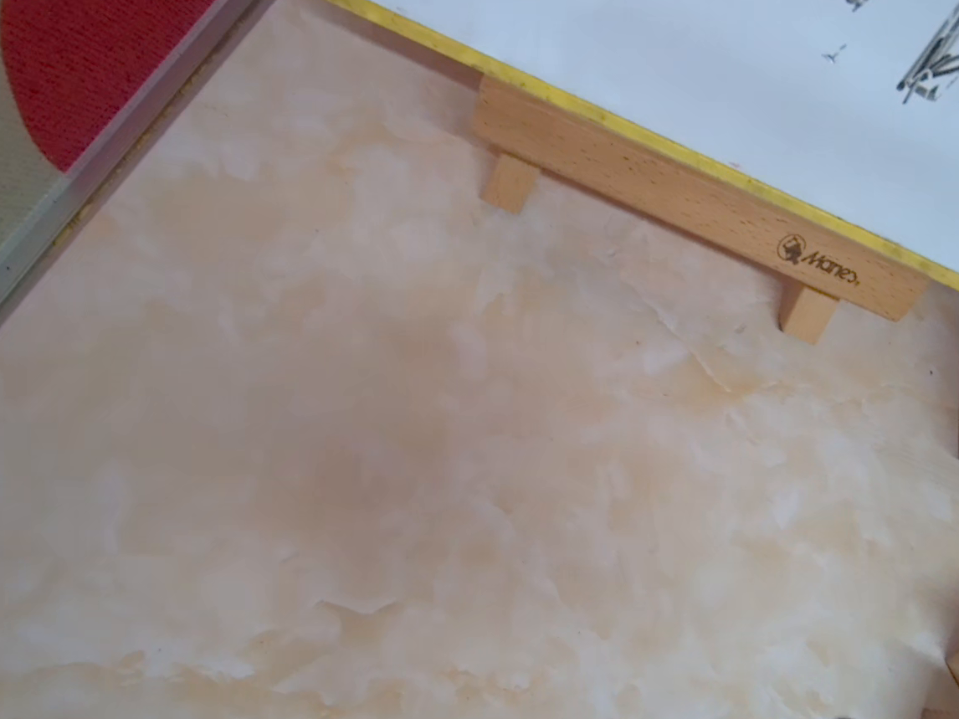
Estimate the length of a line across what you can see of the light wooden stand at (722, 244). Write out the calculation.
Actual size ≈ 18.5 cm
Edge pixels: (475, 133), (891, 320)
Size in pixels = √((891 - 475)² + (320 - 133)²) = 456 px
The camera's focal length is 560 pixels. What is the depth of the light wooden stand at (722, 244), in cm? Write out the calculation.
Distance from the camera = focal length × actual size / size in pixels = 560 × 18.5 / 456 = 22.7 cm
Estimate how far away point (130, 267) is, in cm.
21.9
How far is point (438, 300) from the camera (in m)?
0.244
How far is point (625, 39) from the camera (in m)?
0.212
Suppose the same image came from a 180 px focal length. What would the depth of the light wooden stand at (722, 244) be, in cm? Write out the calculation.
Distance from the camera = focal length × actual size / size in pixels = 180 × 18.5 / 456 = 7.3 cm
